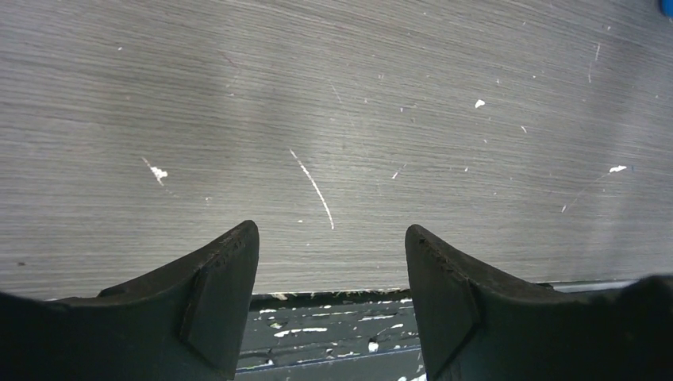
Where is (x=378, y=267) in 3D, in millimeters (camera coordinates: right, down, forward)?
(40, 71, 330)

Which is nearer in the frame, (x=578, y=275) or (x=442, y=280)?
(x=442, y=280)

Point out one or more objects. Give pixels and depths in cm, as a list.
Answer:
- table [317, 94]: 26.6 cm

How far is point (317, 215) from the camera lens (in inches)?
11.56

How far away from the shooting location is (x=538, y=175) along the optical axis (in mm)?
369

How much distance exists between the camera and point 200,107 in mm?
241

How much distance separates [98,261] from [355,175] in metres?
0.205

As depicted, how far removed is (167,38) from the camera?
22.3cm

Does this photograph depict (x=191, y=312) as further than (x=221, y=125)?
No

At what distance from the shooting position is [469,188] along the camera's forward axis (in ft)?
1.123

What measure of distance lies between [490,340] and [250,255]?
87mm

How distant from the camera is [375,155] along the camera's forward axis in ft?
0.975

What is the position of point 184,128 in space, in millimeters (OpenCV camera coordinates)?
(-107, -45, 241)

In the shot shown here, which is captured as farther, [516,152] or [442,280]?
[516,152]

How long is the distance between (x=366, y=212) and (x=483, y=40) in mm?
186

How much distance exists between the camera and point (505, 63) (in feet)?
1.041

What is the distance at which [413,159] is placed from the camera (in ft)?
1.022

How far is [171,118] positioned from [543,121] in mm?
349
